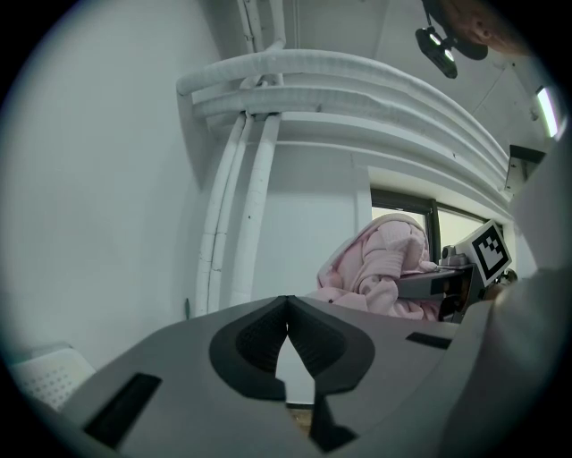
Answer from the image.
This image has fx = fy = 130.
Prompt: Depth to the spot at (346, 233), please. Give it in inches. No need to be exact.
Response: About 32 inches

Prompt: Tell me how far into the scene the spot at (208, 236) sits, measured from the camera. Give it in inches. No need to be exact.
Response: About 20 inches

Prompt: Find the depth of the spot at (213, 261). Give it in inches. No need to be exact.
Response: About 21 inches

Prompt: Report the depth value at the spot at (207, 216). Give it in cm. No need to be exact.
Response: About 50 centimeters

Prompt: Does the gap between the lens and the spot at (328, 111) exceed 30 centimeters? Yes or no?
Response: Yes

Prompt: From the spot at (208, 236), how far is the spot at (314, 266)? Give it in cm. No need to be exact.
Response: About 60 centimeters

